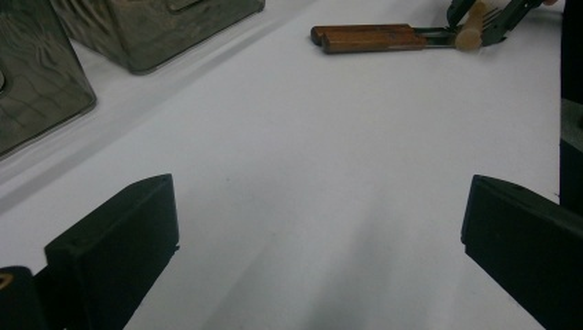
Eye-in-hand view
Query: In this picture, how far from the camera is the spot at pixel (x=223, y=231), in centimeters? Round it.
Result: 14 cm from the camera.
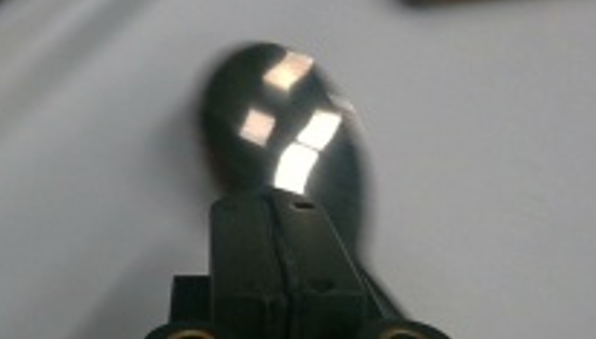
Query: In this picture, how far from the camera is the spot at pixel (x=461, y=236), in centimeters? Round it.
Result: 15 cm from the camera.
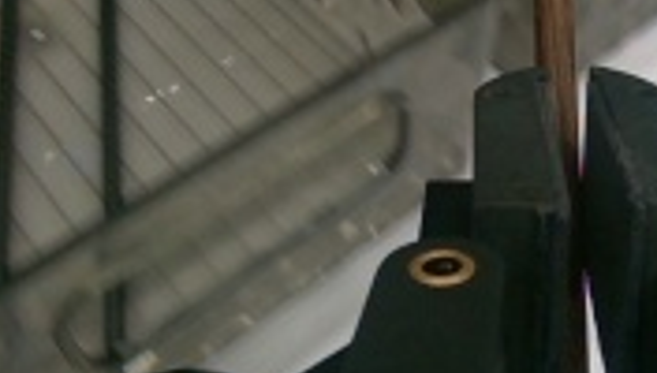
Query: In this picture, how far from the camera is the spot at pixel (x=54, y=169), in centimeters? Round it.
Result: 25 cm from the camera.
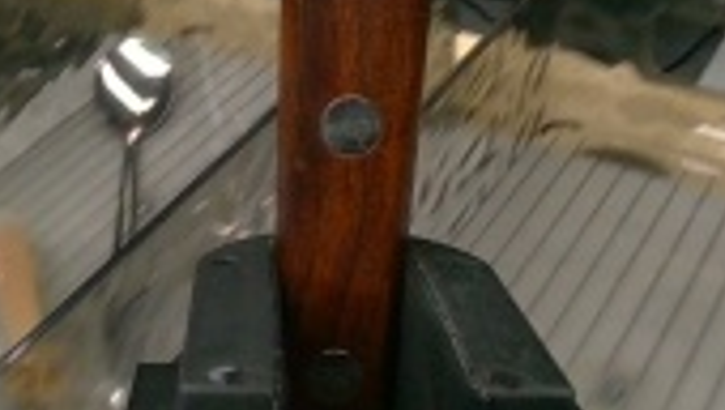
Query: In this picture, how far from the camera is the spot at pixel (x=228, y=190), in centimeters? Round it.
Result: 27 cm from the camera.
